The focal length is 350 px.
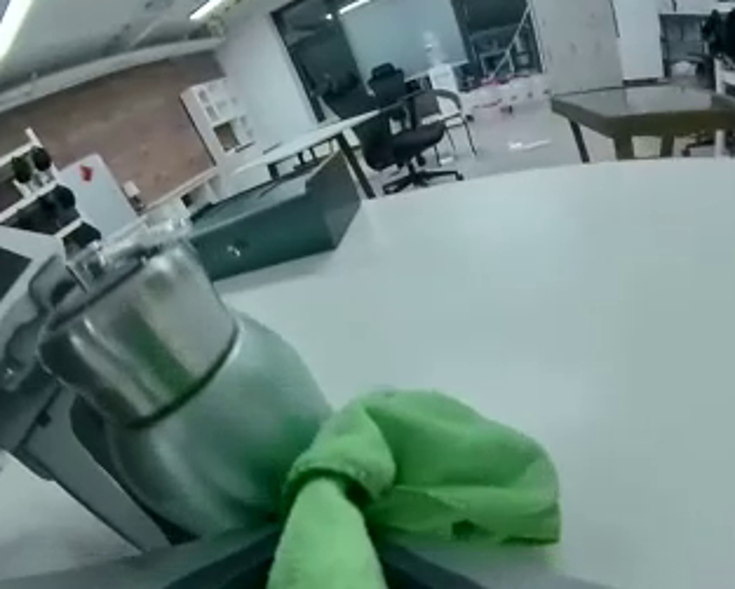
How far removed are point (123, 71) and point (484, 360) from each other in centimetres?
565.5

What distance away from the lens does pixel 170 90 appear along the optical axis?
438.9 centimetres

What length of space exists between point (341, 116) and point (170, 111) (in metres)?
3.357

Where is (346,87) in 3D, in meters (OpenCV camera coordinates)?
(-0.134, -1.565, 2.548)

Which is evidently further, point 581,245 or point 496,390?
point 581,245

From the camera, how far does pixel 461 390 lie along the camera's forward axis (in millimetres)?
192

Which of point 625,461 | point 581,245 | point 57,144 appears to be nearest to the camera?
point 625,461

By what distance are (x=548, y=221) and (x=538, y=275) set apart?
0.284 ft

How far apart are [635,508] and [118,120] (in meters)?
5.293

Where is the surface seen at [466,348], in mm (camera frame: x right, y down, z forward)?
(62, 33, 219)

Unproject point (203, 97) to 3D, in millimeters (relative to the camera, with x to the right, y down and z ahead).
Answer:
(-2341, -3000, 4697)

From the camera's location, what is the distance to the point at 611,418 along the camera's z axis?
0.147 m

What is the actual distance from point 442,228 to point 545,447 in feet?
0.831

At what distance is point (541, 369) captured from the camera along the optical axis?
0.186 meters

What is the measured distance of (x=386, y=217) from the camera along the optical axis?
1.422 ft

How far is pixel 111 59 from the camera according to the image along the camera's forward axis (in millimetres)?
3327

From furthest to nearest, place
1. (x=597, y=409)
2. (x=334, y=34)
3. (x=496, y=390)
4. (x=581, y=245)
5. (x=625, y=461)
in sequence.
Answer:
(x=334, y=34)
(x=581, y=245)
(x=496, y=390)
(x=597, y=409)
(x=625, y=461)

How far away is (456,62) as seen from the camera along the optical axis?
4.556 meters

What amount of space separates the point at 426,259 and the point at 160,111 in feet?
17.935

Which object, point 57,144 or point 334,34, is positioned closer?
point 57,144

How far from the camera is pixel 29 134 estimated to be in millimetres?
2390

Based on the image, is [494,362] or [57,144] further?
[57,144]

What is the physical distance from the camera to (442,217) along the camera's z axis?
38.3cm
